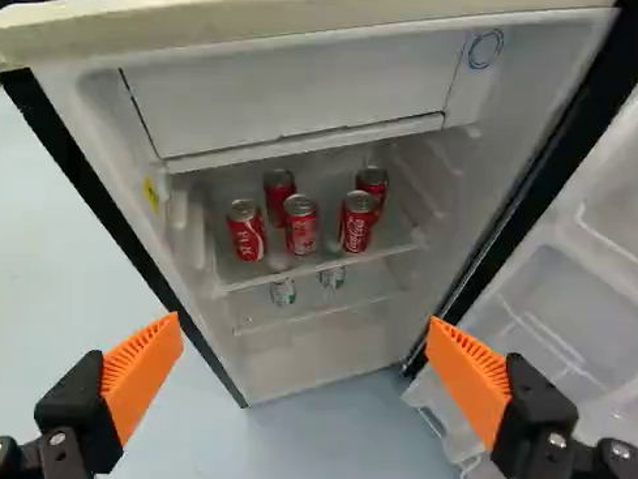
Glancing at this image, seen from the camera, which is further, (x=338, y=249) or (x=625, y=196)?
(x=338, y=249)

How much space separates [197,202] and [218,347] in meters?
0.24

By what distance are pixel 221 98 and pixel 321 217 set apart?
37.5 cm

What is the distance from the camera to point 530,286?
34.8 cm

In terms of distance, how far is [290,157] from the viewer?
0.68 m

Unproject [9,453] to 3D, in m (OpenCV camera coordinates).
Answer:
(-0.100, 0.069, 0.090)

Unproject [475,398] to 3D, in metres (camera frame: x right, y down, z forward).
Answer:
(0.067, 0.069, 0.132)

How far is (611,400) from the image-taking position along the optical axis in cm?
30.8

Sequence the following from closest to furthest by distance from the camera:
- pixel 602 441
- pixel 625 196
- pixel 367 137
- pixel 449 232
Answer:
pixel 602 441
pixel 625 196
pixel 367 137
pixel 449 232

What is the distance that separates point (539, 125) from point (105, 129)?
0.40 metres

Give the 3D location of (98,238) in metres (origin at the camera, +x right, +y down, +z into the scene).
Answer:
(-0.804, -0.004, 1.104)

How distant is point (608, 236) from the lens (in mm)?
290

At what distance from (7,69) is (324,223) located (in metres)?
0.50

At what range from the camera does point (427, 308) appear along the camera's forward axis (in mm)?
639

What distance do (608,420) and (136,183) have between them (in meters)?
0.52

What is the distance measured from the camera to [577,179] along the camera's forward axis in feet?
0.87

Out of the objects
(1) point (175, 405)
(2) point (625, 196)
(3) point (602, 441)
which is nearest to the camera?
(3) point (602, 441)

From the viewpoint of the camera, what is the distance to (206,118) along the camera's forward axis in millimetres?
303

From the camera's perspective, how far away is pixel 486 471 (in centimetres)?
54.9

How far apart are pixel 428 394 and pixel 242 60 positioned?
698mm

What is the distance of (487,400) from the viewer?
12.4 centimetres

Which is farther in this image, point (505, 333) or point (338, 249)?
point (338, 249)

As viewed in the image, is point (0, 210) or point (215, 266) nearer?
point (215, 266)
